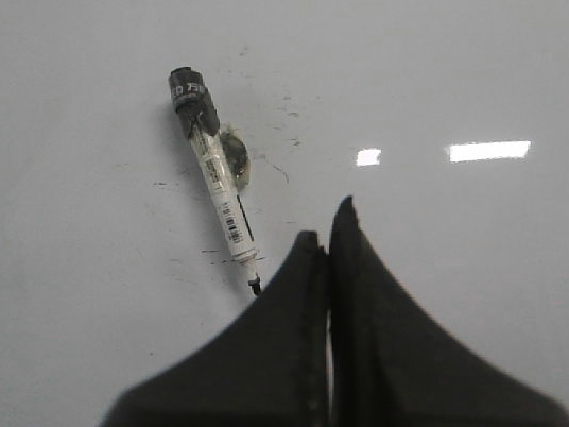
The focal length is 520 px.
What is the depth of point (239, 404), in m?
0.05
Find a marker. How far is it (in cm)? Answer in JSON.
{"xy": [191, 100], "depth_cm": 29.2}
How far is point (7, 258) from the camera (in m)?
0.30
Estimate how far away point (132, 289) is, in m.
0.30
